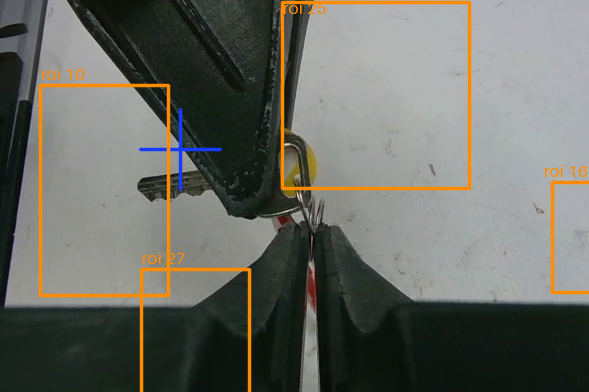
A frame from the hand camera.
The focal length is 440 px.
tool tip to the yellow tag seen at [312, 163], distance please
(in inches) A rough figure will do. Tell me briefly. My estimate: 1 in.
